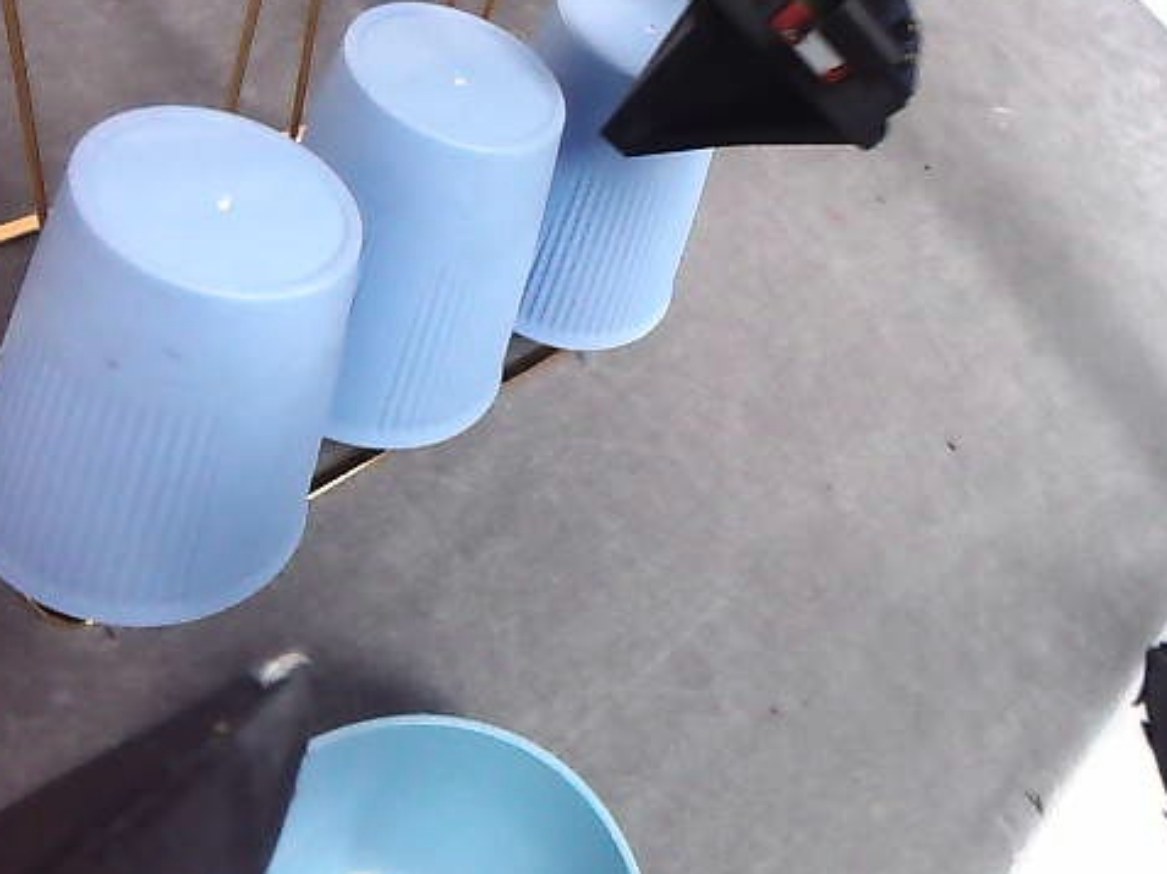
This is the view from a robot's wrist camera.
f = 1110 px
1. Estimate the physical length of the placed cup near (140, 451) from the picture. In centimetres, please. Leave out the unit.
12.7
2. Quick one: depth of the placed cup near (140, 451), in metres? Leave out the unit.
0.242
